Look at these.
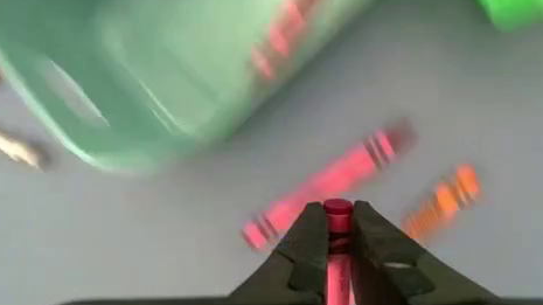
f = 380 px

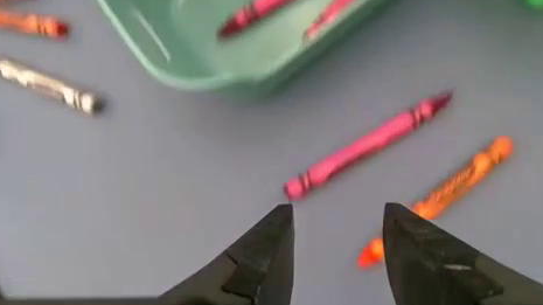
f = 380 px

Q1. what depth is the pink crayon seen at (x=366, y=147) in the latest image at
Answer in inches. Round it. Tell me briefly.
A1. Around 7 inches.

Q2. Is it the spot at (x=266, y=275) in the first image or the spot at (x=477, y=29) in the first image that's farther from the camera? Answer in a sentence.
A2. The spot at (x=477, y=29) in the first image lies farther out.

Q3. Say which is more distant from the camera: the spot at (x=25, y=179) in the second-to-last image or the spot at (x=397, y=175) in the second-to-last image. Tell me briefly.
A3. Probably the spot at (x=25, y=179) in the second-to-last image.

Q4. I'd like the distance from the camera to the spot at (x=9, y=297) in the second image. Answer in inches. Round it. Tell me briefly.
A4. 9 inches.

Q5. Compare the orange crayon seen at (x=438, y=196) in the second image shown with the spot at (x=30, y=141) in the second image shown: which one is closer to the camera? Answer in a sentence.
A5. The orange crayon seen at (x=438, y=196) in the second image shown is nearer the lens.

